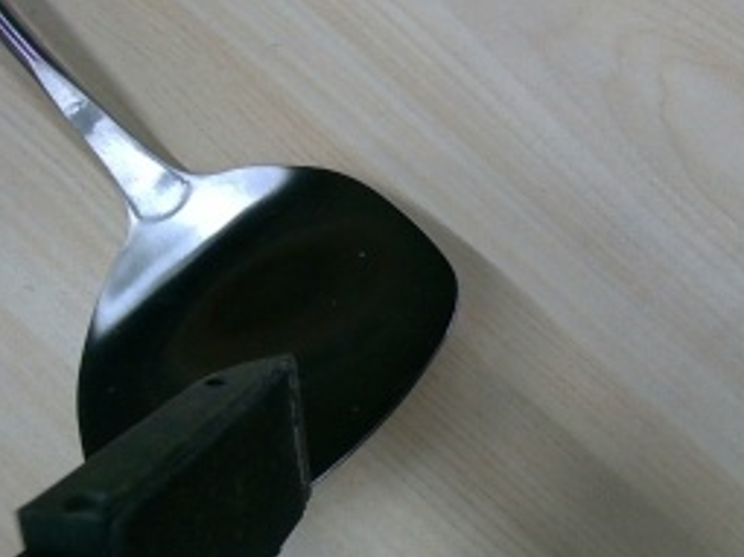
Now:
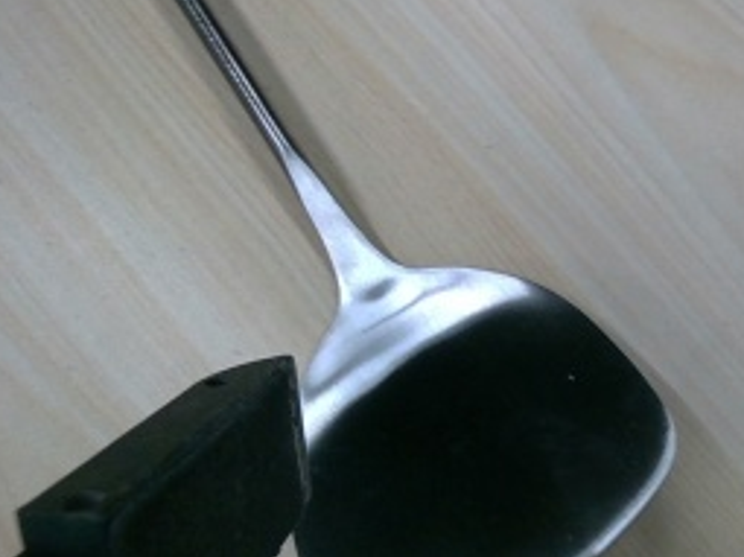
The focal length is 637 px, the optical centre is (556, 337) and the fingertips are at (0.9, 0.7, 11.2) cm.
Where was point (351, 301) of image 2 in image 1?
[141, 216]
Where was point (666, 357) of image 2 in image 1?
[480, 230]
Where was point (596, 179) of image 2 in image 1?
[390, 60]
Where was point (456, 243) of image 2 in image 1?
[249, 144]
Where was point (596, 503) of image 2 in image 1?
[392, 370]
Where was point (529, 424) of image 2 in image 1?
[322, 308]
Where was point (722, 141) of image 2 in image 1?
[520, 6]
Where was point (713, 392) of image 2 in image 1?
[534, 259]
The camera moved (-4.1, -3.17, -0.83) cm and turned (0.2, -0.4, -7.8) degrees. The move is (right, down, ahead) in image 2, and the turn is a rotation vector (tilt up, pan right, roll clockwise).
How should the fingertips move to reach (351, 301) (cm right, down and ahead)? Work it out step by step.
In image 1: (141, 216)
Lens distortion: small
Corrected for the turn = (141, 216) rotated by (-0.2, 0.4, 7.8) degrees = (168, 164)
Shift in x = 168 - 351 = -183 px
Pixels from centre = 168 - 556 = -388 px
Depth = (focal length * move right - pixels from centre * move ahead) / shift = (637 * (-4.1) - (-388) * (-0.83)) / (-183) = (-2611.7 - 322.04) / (-183) = -2933.74 / (-183) = 16.0 cm
Right of the camera = (x - centre x) * depth / focal length = (351 - 556) * 16.0 / 637 = -5.1 cm
Down from the camera = (y - centre y) * depth / focal length = (301 - 337) * 16.0 / 637 = -0.9 cm
Offset = (right, down, depth) - fingertips = (-5.1, -0.9, 16.0) - (0.9, 0.7, 11.2) = (-6.0, -1.6, 4.8) cm
Would closing now pinch that exact spot? no
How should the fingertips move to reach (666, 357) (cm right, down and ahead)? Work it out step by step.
In image 1: (480, 230)
Lens distortion: small
Corrected for the turn = (480, 230) rotated by (-0.2, 0.4, 7.8) degrees = (500, 223)
Shift in x = 500 - 666 = -166 px
Pixels from centre = 500 - 556 = -56 px
Depth = (focal length * move right - pixels from centre * move ahead) / shift = (637 * (-4.1) - (-56) * (-0.83)) / (-166) = (-2611.7 - 46.48) / (-166) = -2658.18 / (-166) = 16.0 cm
Right of the camera = (x - centre x) * depth / focal length = (666 - 556) * 16.0 / 637 = 2.8 cm
Down from the camera = (y - centre y) * depth / focal length = (357 - 337) * 16.0 / 637 = 0.5 cm
Offset = (right, down, depth) - fingertips = (2.8, 0.5, 16.0) - (0.9, 0.7, 11.2) = (1.9, -0.2, 4.8) cm
Would closing now pinch that exact spot? no
